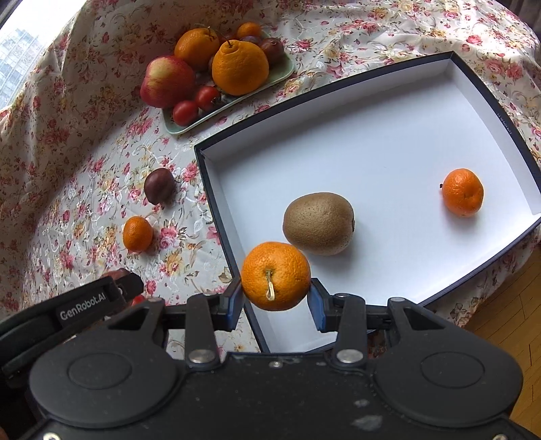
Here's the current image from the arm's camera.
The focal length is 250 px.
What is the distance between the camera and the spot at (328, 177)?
9.1 inches.
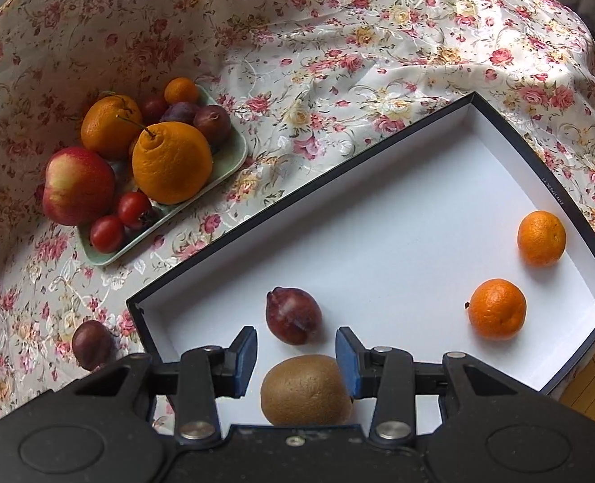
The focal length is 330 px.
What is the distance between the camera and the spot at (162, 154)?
9.0 inches.
